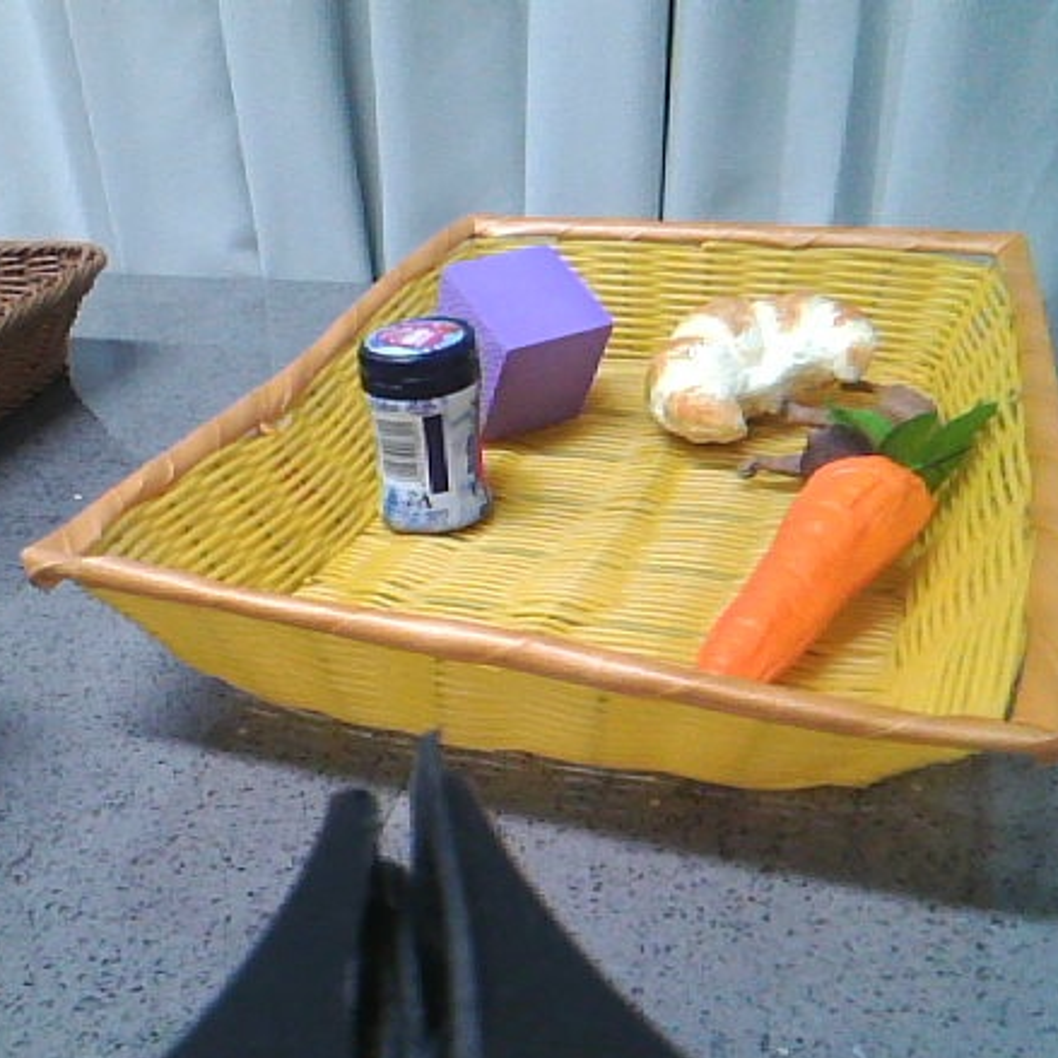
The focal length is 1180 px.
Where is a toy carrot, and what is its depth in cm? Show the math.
Location: (863, 504)
Opposite edges: (793, 503), (890, 561)
Size in the image = sqrt((890 - 793)**2 + (561 - 503)**2) = 113 px
True size ~ 3.6 cm
Depth = focal length * true size / size in the image = 1180 * 3.6 / 113 = 37.6 cm
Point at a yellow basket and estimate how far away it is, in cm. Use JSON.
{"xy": [275, 480], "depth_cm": 47.5}
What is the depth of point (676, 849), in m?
0.338
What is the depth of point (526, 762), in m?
0.375
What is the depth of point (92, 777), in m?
0.384
